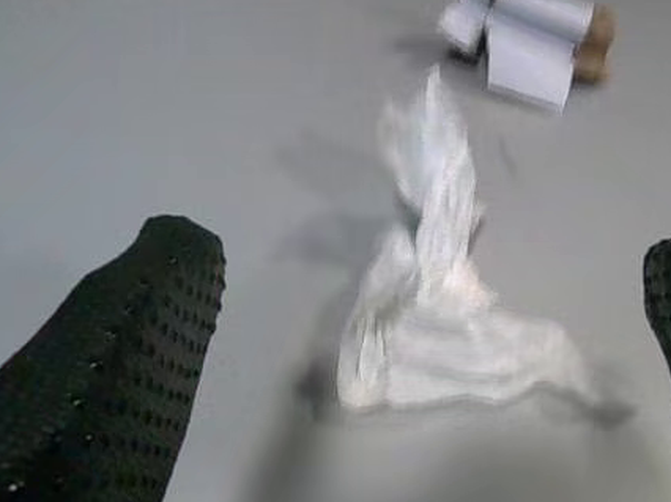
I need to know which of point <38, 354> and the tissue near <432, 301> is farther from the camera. The tissue near <432, 301>
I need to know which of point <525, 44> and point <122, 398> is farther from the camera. Point <525, 44>
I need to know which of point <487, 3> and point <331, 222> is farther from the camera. Point <487, 3>
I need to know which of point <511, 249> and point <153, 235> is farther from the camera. Point <511, 249>
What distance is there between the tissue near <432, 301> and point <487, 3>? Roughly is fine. About 202 millimetres
